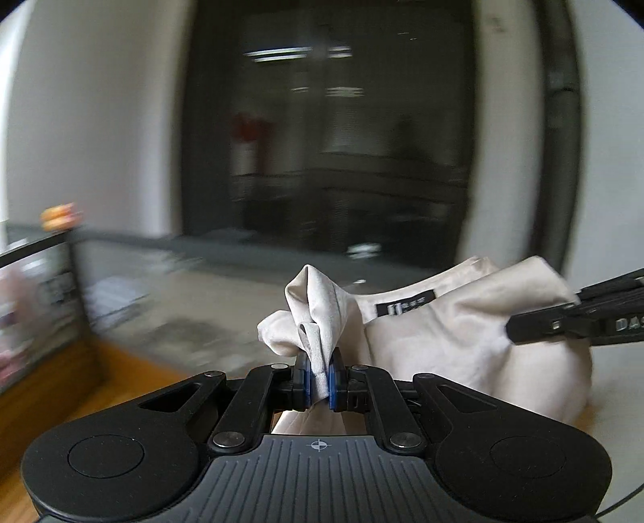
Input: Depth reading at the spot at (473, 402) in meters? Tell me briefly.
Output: 0.073 m from the camera.
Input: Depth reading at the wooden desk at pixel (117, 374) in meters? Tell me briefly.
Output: 0.482 m from the camera.
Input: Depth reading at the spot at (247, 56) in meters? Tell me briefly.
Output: 1.111 m from the camera.
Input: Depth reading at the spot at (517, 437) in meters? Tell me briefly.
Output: 0.052 m from the camera.
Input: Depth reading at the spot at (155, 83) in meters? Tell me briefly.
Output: 1.099 m from the camera.
